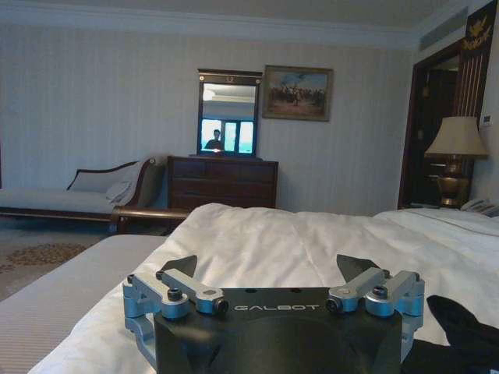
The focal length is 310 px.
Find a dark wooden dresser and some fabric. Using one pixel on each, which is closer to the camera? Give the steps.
Dark wooden dresser: at (199, 181), depth ≈ 321.5 cm
Fabric: at (255, 247), depth ≈ 100.2 cm
Comparison: 100.2 < 321.5
Closer: fabric
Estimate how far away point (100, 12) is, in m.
3.460
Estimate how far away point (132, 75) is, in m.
3.553
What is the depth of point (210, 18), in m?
3.497
